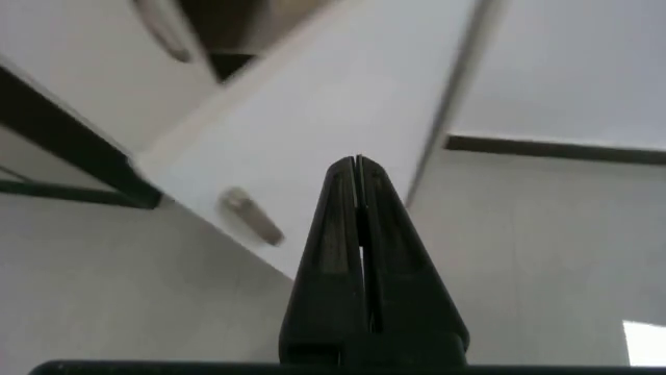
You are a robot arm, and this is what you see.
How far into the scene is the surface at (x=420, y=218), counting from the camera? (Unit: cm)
86.6 cm

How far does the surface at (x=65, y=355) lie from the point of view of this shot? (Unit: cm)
87.6 cm

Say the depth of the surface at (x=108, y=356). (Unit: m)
0.856 m

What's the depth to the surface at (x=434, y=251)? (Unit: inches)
32.8 in

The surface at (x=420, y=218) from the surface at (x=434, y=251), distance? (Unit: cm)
8.9 cm

